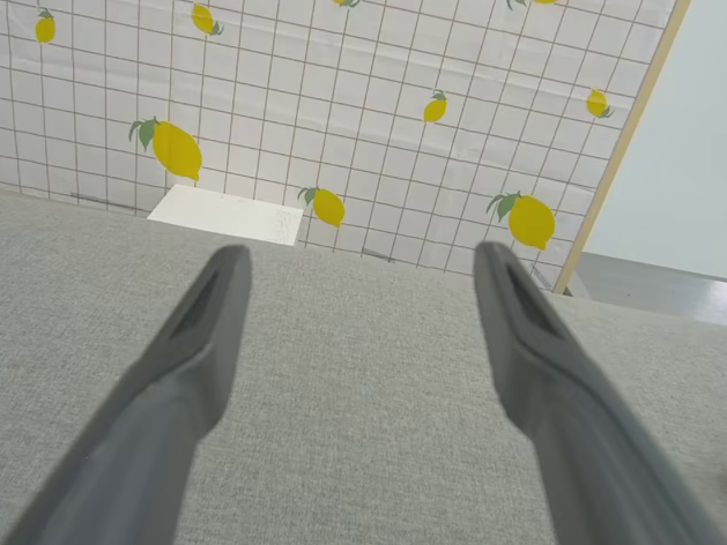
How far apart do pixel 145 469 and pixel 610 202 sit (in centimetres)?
119.1

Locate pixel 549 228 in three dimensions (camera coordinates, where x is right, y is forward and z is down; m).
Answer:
(0.312, 0.957, -0.078)

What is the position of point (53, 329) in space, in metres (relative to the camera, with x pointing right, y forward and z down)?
(-0.162, 0.289, 0.030)

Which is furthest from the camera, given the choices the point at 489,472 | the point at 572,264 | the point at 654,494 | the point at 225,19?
the point at 572,264

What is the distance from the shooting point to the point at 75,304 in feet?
1.017

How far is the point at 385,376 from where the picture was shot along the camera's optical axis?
12.30 inches

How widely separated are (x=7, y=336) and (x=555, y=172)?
2.676 feet

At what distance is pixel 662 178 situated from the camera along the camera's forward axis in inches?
43.41

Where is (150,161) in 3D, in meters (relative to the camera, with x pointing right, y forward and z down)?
(-0.351, 0.902, -0.186)

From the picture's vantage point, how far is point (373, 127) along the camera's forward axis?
0.866m

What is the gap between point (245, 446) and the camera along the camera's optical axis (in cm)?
25.4

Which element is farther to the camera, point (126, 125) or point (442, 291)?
point (126, 125)

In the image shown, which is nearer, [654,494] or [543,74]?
[654,494]

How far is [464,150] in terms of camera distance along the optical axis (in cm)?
88.4

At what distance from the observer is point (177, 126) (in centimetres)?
86.7

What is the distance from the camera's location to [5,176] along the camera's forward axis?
36.15 inches

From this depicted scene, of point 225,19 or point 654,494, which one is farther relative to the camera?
point 225,19

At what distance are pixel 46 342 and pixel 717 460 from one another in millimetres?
357

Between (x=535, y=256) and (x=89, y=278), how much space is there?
2.629ft

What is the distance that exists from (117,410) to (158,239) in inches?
13.54

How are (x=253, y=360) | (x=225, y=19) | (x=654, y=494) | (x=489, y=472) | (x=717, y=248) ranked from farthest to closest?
(x=717, y=248)
(x=225, y=19)
(x=253, y=360)
(x=489, y=472)
(x=654, y=494)

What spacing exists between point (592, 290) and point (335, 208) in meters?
0.645

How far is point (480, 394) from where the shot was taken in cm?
31.6
